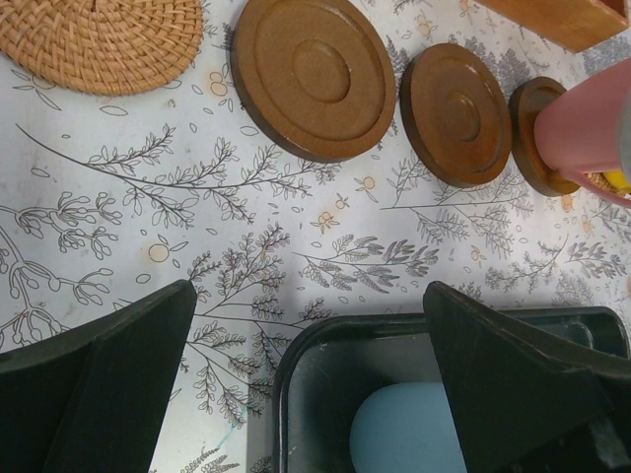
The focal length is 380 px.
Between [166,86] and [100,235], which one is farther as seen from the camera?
[166,86]

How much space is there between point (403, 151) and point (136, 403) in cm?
22.2

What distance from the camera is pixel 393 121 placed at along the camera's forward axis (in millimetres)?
263

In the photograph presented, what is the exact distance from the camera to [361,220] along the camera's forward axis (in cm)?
24.1

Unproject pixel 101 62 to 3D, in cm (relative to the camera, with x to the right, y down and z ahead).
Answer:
(-9.8, -8.1, 17.1)

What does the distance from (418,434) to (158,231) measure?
0.501ft

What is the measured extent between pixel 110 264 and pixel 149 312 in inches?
3.00

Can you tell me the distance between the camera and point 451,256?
27.6 cm

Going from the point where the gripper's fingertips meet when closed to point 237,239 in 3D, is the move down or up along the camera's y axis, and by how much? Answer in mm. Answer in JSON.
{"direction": "up", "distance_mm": 20}

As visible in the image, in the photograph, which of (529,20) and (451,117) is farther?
(529,20)

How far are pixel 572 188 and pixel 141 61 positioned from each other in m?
0.359

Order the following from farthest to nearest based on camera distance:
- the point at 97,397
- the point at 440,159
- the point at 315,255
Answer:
the point at 440,159, the point at 315,255, the point at 97,397

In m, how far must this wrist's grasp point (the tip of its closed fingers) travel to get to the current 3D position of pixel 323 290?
0.074

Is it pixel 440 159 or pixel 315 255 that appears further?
pixel 440 159

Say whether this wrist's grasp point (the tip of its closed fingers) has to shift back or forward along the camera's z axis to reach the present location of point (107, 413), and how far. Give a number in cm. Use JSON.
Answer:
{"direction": "back", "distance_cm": 6.1}

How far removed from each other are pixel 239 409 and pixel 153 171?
0.409ft

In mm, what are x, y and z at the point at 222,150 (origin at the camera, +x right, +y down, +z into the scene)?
(-50, -48, 202)

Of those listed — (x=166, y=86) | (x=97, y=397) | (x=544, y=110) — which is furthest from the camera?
(x=544, y=110)

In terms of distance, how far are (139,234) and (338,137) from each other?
0.122 m

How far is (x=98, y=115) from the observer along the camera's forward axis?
0.175 metres

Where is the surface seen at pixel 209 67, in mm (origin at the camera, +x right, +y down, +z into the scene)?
(-58, -93, 203)

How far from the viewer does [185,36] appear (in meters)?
0.192

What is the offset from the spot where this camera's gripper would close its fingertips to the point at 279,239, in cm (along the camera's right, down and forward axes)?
(-1.7, -2.0, 6.3)

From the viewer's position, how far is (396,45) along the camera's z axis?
273mm

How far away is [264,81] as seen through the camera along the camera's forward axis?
20.7 cm

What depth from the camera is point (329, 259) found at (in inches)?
8.92

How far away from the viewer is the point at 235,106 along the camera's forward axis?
8.19 inches
